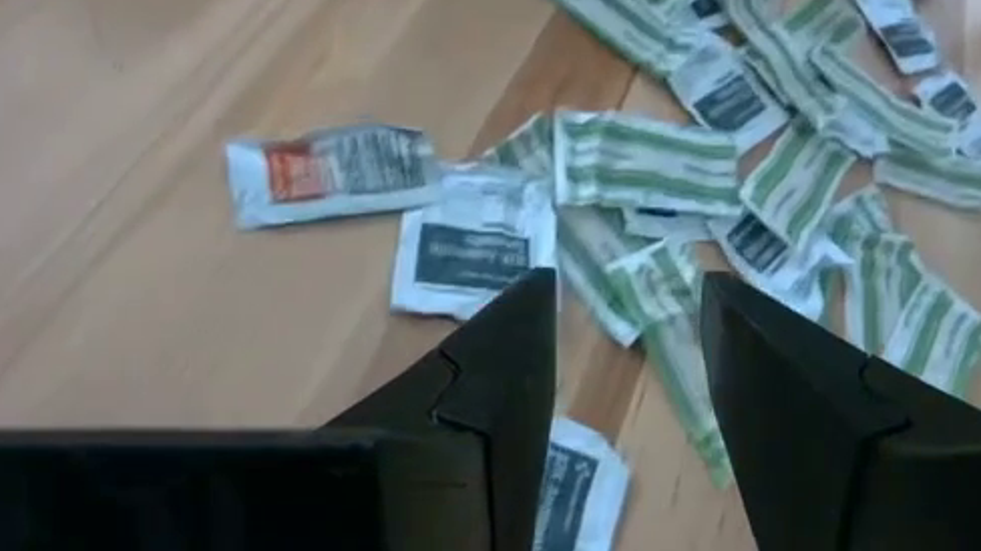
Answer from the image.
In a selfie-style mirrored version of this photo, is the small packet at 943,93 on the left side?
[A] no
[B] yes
B
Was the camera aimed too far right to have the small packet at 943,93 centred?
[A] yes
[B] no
B
